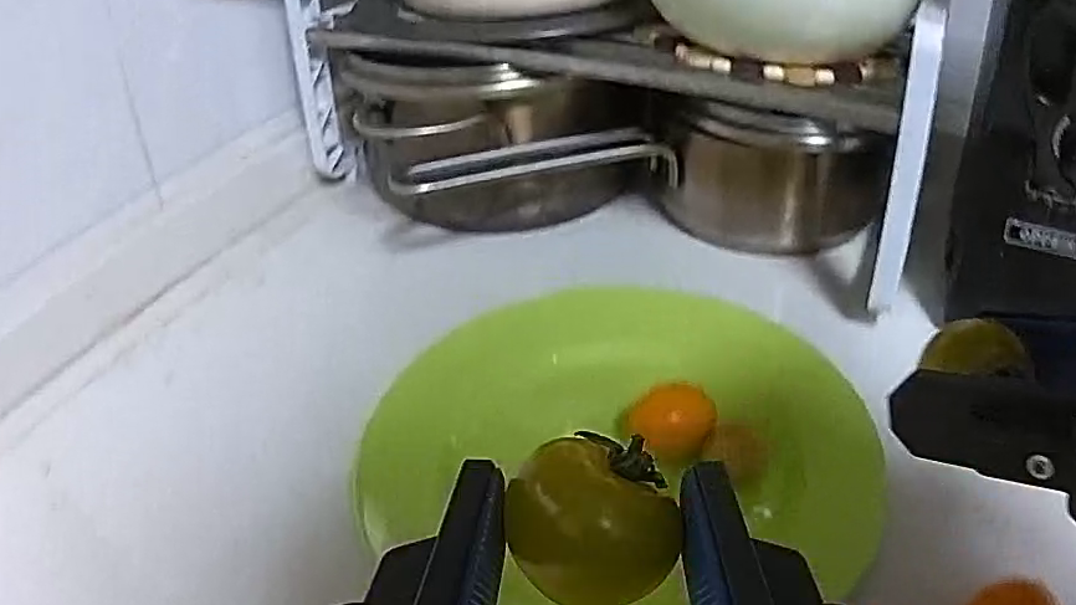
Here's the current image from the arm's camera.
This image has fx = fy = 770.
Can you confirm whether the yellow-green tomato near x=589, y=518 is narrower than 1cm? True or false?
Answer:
False
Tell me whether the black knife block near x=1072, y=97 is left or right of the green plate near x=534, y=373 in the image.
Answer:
Right
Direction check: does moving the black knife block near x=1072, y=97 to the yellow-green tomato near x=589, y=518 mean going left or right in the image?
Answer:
Left
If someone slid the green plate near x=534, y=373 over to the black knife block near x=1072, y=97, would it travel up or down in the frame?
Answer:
Up
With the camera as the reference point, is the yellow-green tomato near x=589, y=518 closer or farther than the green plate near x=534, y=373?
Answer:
Closer
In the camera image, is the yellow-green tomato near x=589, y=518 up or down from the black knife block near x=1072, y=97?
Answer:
Down
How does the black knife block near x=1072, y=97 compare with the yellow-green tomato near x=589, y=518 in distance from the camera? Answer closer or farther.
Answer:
Farther
